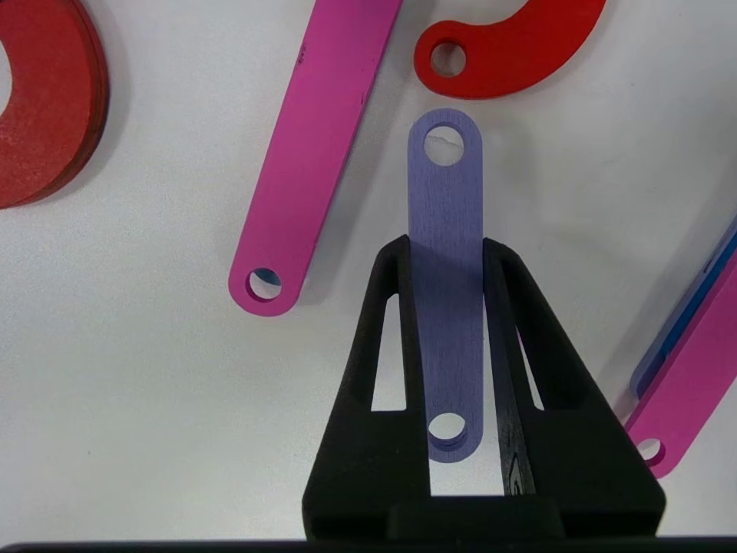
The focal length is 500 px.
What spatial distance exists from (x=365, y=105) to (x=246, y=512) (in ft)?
0.438

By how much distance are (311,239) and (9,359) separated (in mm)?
103

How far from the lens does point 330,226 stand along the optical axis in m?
0.145

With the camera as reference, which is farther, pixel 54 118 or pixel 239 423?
pixel 239 423

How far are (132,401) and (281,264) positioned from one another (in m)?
0.069

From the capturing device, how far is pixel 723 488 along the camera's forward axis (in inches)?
6.22

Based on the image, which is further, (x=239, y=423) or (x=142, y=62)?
(x=239, y=423)

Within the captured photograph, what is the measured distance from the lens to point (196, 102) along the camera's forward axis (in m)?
0.140

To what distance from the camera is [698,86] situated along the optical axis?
131mm

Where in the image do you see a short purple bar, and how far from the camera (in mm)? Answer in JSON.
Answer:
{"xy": [444, 191], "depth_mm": 119}

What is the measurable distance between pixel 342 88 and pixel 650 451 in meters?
0.143

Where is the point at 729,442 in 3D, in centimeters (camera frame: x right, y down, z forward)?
(12.0, 5.5, 15.4)

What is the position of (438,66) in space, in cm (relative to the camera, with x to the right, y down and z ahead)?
(1.9, -5.7, 13.3)

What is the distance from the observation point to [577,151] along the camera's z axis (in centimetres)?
13.7

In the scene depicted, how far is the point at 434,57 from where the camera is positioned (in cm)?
13.2

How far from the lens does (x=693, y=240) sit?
0.140 meters

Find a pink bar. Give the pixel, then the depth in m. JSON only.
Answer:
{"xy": [314, 153], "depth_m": 0.129}

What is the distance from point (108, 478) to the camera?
0.166 m
